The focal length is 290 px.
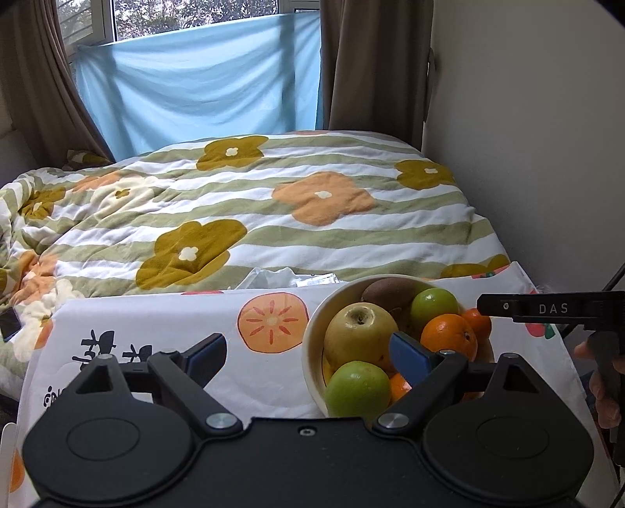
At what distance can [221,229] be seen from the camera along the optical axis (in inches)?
28.50

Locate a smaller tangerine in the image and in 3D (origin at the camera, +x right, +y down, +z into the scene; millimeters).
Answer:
[479,322], at (170, 51, 250)

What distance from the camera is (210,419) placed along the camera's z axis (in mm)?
62

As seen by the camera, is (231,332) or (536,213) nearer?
(231,332)

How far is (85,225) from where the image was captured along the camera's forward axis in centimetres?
77.5

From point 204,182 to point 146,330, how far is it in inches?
28.45

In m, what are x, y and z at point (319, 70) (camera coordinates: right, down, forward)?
(0.058, -1.011, 1.217)

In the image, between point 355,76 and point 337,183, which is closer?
point 337,183

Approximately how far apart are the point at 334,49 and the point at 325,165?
675 millimetres

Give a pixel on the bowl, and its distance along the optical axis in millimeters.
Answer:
(313, 352), 268 millimeters

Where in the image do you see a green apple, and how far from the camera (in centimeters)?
(434, 305), 27.8 centimeters

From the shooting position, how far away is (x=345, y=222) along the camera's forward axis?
75.2 centimetres

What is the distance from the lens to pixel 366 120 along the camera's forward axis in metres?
1.277

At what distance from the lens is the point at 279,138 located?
3.555 ft

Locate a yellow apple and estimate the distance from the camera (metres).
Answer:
[359,336], 0.241 metres

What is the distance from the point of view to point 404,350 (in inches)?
4.91

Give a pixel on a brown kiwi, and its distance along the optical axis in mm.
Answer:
[387,291], 303 mm

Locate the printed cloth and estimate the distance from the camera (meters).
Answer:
[156, 324], 0.319 meters

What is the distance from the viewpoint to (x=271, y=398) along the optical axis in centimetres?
26.3

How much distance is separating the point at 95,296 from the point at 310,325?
0.614 metres

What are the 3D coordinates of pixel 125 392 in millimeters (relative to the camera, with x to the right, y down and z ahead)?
(-54, 36, 68)

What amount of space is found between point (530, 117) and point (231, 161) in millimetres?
1046

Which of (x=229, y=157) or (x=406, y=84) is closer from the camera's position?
(x=229, y=157)
